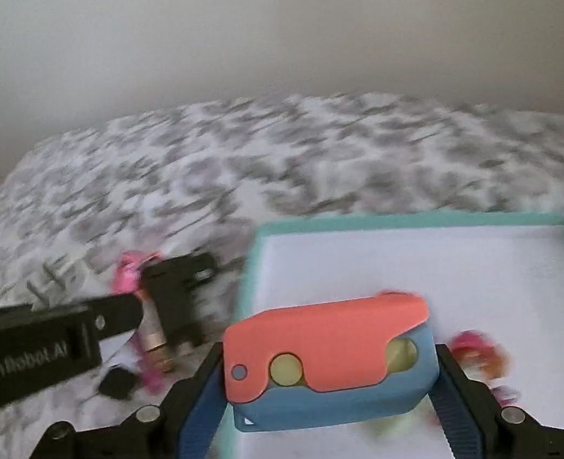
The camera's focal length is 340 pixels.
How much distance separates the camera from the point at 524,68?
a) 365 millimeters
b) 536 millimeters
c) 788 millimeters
a
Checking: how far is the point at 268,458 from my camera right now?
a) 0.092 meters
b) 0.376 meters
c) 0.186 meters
c
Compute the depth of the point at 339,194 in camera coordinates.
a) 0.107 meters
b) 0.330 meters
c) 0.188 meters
b
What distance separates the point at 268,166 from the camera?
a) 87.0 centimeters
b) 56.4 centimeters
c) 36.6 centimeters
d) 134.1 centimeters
c
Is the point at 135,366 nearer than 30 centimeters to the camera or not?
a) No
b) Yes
b
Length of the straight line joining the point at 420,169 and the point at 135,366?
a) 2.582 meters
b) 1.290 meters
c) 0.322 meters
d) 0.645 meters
c
